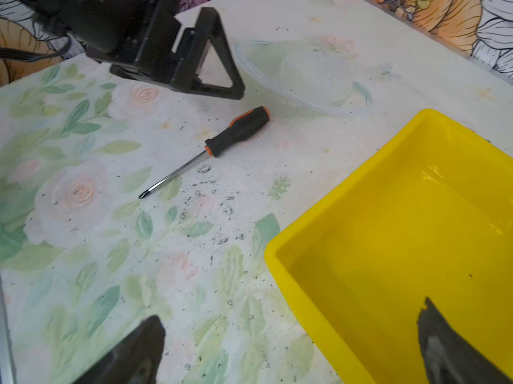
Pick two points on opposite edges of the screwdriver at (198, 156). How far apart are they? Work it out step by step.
Physical span ≈ 19.7 cm
Edge pixels: (138, 197), (268, 110)
Apparent span = √((268 - 138)² + (197 - 110)²) = 156 px
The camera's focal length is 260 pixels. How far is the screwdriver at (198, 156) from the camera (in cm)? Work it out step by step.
Depth = focal length · physical span / apparent span = 260 · 19.7 / 156 = 32.8 cm
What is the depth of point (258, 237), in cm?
29.9
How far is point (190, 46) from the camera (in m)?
0.194
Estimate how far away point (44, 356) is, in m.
0.249
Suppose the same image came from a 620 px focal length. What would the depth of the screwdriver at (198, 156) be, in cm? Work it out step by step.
Depth = focal length · physical span / apparent span = 620 · 19.7 / 156 = 78.3 cm
